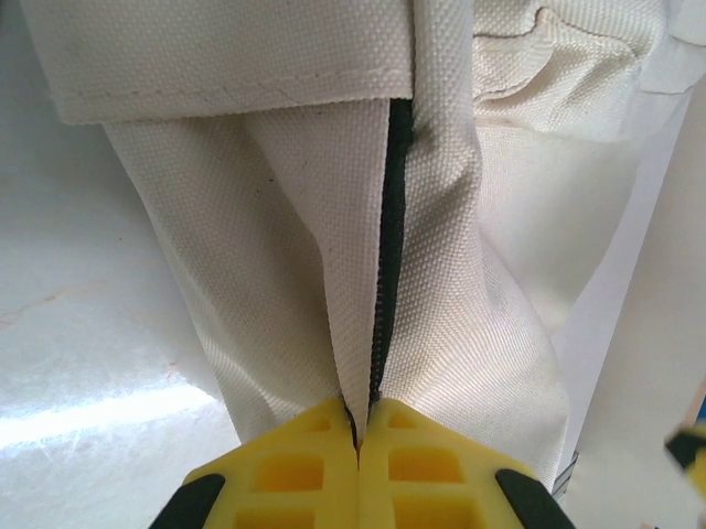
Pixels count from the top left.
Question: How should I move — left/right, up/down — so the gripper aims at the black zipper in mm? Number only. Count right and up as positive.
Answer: [7, 64]

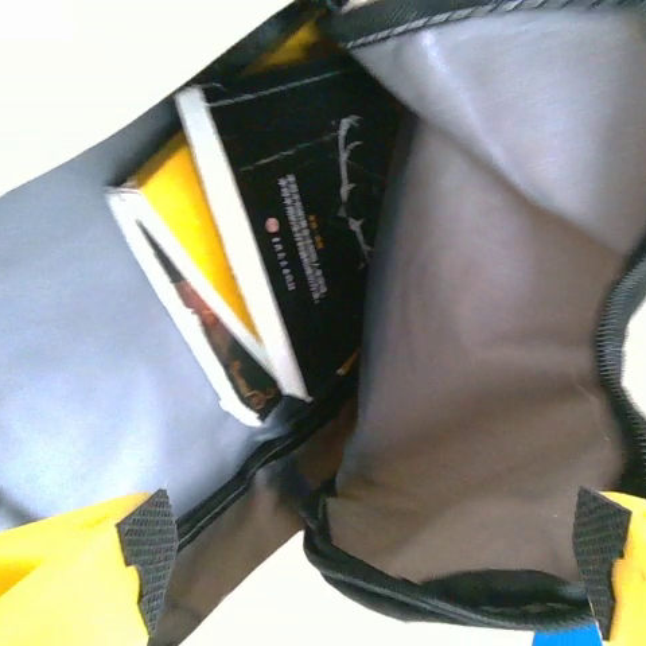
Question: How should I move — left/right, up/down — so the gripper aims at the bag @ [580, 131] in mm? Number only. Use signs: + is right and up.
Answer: [62, 55]

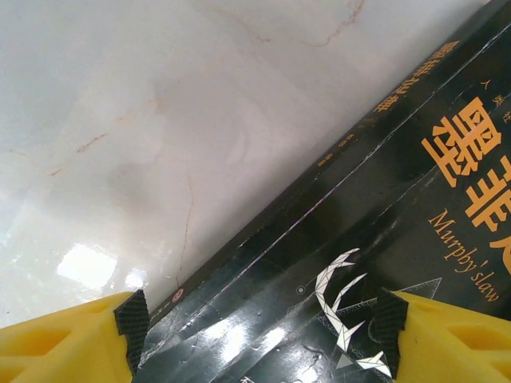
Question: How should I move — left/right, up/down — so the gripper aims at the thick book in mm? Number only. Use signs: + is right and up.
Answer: [54, 15]

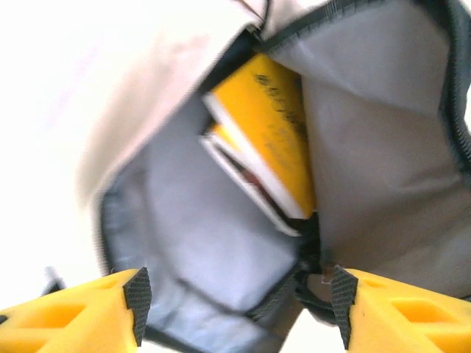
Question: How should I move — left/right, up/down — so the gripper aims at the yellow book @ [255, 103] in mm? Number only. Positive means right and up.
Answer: [15, 17]

